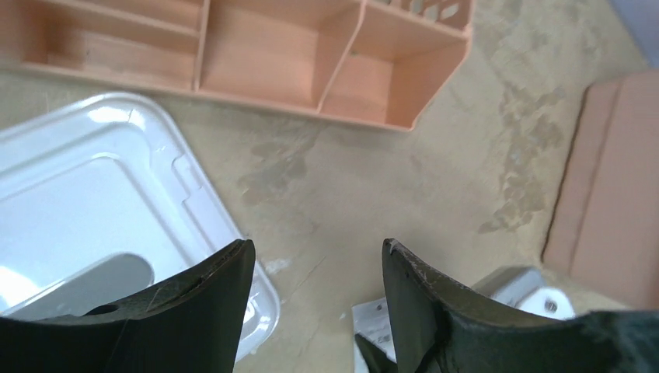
Q: I'm wondering how far the white lid at (x=93, y=194) is from the spot at pixel (x=350, y=173).
A: 18.8 cm
Q: Based on this photo, what's the distance between the spot at pixel (x=439, y=344) and the spot at pixel (x=308, y=156)?
A: 21.9 cm
Q: Measure the spot at pixel (x=2, y=266) to the spot at pixel (x=434, y=346), straight line.
A: 24.5 cm
Q: Which of the spot at pixel (x=426, y=257) and the white lid at (x=93, y=194) is the camera farther from?
A: the spot at pixel (x=426, y=257)
Q: Need depth of the spot at pixel (x=144, y=60) from the camera.
A: 20.8 cm
Q: Where along the depth axis is the spot at pixel (x=434, y=346), counting from the camera?
A: 7.5 cm
